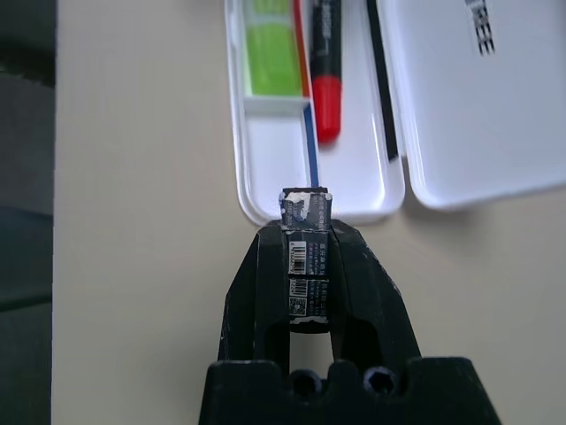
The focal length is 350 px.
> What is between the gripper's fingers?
It is a small dark block-like item with white printing and barcodes on it.
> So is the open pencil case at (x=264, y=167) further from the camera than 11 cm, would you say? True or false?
True
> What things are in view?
Black gripper, dark barcoded item, open white case, red-and-black marker, green item, pale table
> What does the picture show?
A black gripper is holding a small dark item with barcode labels above a pale table, near an open white case with a red-and-black marker inside.
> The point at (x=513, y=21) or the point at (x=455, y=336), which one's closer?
The point at (x=513, y=21)
